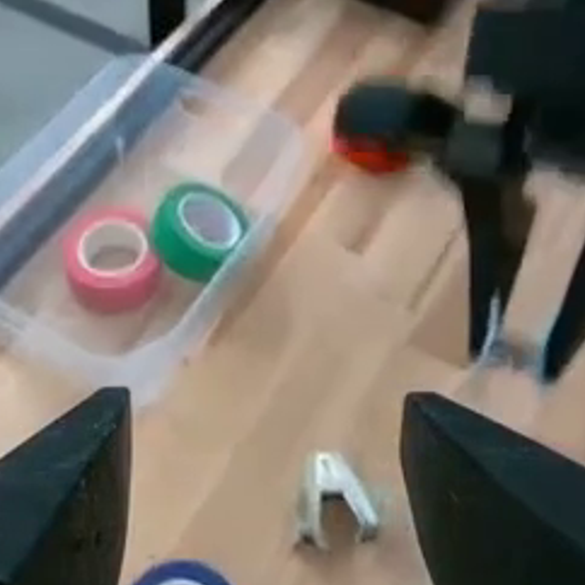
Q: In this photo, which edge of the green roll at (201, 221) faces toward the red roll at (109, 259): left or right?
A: left
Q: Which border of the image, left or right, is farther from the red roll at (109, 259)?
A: right
